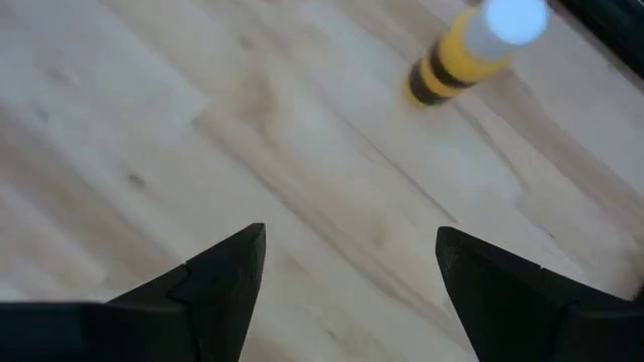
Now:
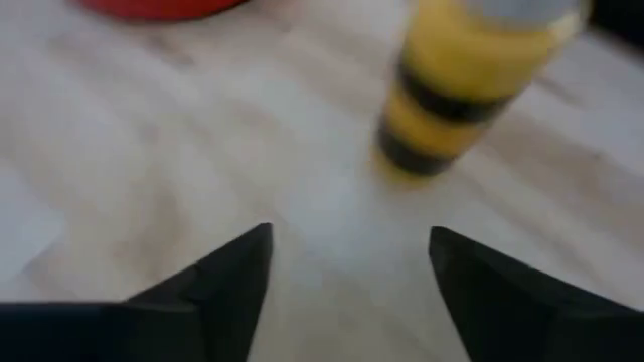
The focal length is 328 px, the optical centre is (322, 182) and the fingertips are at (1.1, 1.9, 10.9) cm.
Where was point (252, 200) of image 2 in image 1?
[324, 100]
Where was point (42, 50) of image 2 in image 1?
out of view
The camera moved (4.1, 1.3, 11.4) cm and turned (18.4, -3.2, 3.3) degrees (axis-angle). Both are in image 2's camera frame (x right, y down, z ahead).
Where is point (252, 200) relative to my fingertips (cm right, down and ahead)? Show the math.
In image 1: (324, 100)
Lens distortion: small
Corrected for the turn = (324, 100) rotated by (-18.4, 3.2, -3.3) degrees = (341, 206)
Parallax in x = 341 − 252 = 89 px
Pixels from centre = 341 − 322 = 19 px
Depth = (focal length × move right − pixels from centre × move ahead) / parallax = (328 × 4.1 − 19 × 11.4) / 89 = (1344.8 − 216.6) / 89 = 1128.2 / 89 = 12.7 cm
Right of the camera = (x − centre x) × depth / focal length = (252 − 322) × 12.7 / 328 = -2.7 cm
Down from the camera = (y − centre y) × depth / focal length = (200 − 182) × 12.7 / 328 = 0.7 cm
Offset = (right, down, depth) − fingertips = (-2.7, 0.7, 12.7) − (1.1, 1.9, 10.9) = (-3.8, -1.2, 1.8) cm
Between the fingers? no
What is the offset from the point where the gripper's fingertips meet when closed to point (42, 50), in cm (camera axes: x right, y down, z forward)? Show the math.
In image 1: out of view, so can't triangulate
Depth by eye ≈ 15.6 cm
Right of the camera ≈ -13.5 cm
Down from the camera ≈ -6.4 cm
Offset = (right, down, depth) − fingertips = (-13.5, -6.4, 15.6) − (1.1, 1.9, 10.9) = (-14.6, -8.3, 4.7) cm
Between the fingers? no
